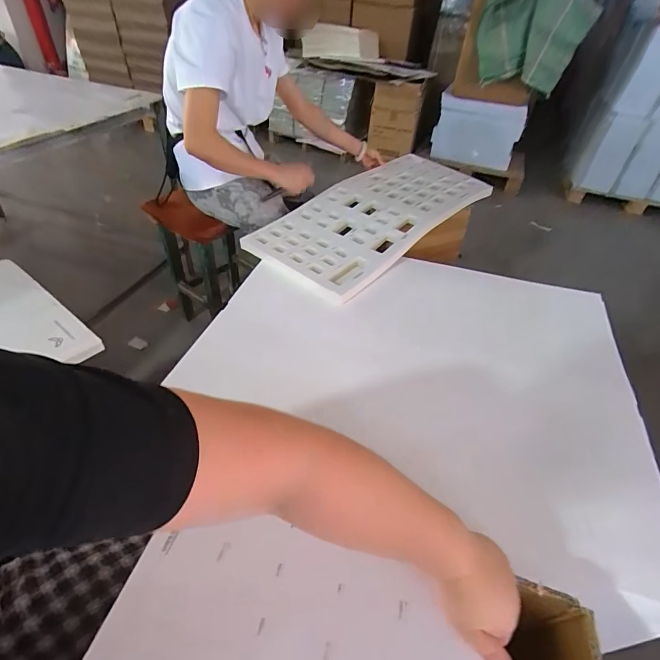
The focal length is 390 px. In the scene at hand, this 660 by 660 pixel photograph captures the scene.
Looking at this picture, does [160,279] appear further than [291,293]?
Yes

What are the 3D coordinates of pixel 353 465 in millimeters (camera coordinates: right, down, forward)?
(19, 110, 313)

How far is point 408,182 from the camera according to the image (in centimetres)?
130.8

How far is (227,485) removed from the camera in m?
0.261

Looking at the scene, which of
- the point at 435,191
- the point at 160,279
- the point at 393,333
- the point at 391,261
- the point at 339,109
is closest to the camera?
the point at 393,333

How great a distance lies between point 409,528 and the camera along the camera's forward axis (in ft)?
1.116

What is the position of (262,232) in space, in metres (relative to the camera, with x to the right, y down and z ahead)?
(-0.189, -0.272, 1.084)

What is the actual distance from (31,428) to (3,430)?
11 millimetres

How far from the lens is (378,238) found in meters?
1.067

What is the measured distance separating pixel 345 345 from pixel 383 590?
506mm

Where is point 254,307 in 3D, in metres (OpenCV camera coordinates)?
(-0.170, -0.050, 0.870)

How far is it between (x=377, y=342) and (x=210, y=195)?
0.730m

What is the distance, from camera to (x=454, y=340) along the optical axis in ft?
2.726

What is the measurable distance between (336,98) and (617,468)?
8.639 ft

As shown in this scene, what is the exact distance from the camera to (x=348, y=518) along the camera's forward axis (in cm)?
32.2

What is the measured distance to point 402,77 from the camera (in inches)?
97.07

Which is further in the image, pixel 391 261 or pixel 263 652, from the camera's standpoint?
pixel 391 261

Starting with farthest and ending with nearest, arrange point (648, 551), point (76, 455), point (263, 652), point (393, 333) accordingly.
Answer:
1. point (393, 333)
2. point (648, 551)
3. point (263, 652)
4. point (76, 455)

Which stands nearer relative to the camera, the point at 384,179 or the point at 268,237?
the point at 268,237

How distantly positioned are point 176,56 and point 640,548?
140.1 cm

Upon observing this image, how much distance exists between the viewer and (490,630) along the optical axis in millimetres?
361

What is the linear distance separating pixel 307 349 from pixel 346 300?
148 millimetres

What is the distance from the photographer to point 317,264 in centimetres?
98.3
